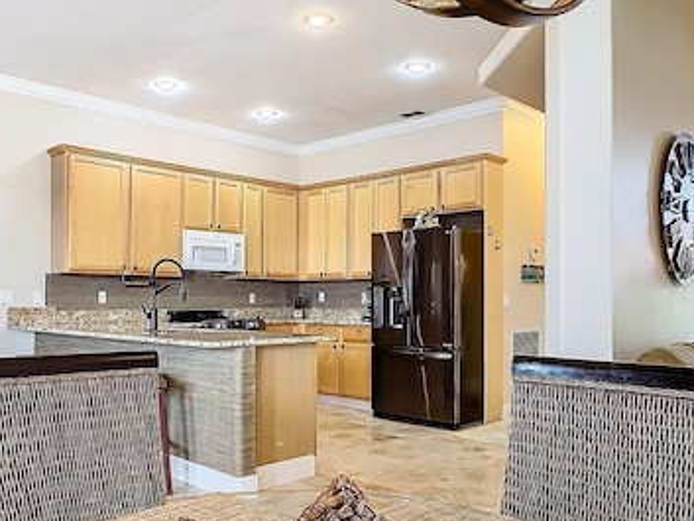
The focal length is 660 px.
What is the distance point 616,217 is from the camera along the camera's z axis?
307cm

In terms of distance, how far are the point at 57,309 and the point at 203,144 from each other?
2.16 metres

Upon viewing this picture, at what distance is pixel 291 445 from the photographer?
12.6 ft

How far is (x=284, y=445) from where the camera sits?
380 cm

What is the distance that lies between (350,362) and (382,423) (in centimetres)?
89

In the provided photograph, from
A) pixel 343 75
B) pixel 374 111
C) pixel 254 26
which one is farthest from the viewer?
pixel 374 111

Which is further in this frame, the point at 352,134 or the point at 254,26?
the point at 352,134

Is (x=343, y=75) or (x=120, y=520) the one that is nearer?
(x=120, y=520)

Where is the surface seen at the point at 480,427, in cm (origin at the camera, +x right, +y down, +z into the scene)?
(107, 137, 553)

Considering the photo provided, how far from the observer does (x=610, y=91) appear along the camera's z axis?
2575 mm

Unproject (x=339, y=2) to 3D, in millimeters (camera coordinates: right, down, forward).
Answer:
(-62, -1449, 3872)

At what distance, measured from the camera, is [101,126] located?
5.56 meters

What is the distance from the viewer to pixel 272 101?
567 centimetres

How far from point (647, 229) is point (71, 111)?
432 centimetres

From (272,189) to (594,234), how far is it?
465 centimetres

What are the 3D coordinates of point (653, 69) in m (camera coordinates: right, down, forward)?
(1.49, -0.93, 3.56)

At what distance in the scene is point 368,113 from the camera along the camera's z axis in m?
6.14

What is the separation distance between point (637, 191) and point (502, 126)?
267 centimetres

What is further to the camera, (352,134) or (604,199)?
(352,134)

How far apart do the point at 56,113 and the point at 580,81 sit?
167 inches

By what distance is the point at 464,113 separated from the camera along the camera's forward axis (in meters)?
6.11

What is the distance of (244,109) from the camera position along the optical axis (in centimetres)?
587

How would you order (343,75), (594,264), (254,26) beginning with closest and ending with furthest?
(594,264)
(254,26)
(343,75)
